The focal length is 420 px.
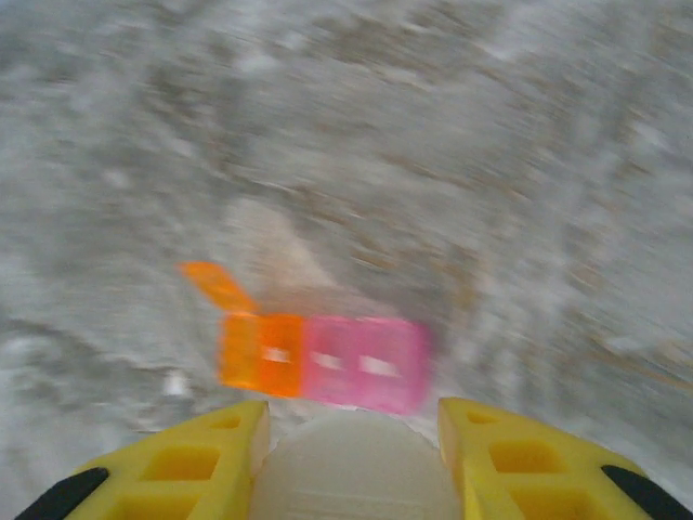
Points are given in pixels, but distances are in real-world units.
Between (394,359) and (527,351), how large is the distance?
5.6 cm

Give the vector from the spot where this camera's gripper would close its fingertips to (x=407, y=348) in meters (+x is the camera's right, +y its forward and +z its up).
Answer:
(0.024, 0.086, -0.002)

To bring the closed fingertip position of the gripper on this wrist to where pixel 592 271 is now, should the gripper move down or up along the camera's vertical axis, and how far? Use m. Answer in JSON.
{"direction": "up", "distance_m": 0.031}

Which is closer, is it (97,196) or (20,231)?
(97,196)

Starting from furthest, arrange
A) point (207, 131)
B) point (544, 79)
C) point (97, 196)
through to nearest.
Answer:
point (97, 196) > point (207, 131) > point (544, 79)

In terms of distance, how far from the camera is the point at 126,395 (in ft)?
1.00

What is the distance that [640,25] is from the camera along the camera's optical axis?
0.557 feet

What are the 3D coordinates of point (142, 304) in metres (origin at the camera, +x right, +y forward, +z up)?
(-0.150, 0.307, -0.032)

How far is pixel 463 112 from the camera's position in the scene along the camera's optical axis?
0.666 ft

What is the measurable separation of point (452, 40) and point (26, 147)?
0.45 meters

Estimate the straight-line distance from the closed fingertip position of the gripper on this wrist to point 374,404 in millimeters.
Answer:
95

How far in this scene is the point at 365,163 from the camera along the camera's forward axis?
0.746ft

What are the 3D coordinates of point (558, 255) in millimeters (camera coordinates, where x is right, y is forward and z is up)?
(87, 175, 2)

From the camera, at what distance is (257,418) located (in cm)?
8.1

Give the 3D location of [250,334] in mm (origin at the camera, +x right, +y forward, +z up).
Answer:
(-51, 223, -39)

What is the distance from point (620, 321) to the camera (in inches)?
6.34

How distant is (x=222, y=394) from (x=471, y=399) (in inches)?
5.96

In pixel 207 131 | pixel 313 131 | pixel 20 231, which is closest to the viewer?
pixel 313 131

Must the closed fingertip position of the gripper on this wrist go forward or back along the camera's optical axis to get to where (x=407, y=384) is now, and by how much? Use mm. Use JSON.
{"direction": "forward", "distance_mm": 84}

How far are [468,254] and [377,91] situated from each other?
0.10m

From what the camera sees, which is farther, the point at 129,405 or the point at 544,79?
the point at 129,405

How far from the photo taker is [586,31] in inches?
7.07

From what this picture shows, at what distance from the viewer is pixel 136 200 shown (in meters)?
0.33

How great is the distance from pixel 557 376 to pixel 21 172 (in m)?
0.52

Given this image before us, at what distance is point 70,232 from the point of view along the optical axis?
369 mm

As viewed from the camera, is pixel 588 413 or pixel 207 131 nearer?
pixel 588 413

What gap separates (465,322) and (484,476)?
0.13m
